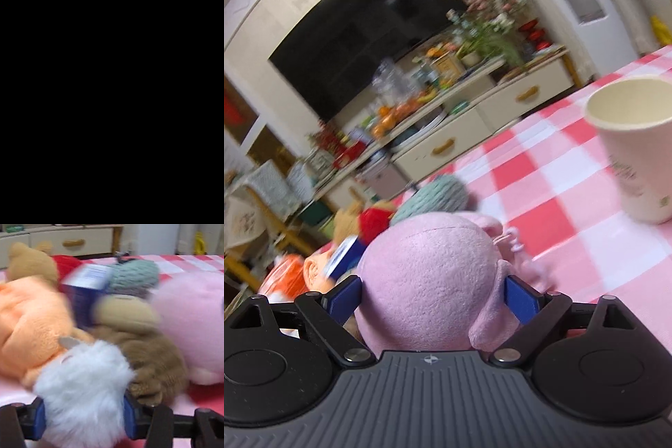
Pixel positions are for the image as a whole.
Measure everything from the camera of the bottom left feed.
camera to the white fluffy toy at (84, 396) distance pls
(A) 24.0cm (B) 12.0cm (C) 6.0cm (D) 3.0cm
(B)
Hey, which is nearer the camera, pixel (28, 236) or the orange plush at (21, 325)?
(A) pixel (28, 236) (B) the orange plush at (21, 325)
(B)
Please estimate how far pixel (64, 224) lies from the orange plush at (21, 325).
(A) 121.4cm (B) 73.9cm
(A)
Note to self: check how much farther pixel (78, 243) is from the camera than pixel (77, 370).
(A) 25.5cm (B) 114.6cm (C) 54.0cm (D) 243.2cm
(B)
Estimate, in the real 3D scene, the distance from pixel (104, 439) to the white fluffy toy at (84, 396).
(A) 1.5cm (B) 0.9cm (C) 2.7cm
(C)
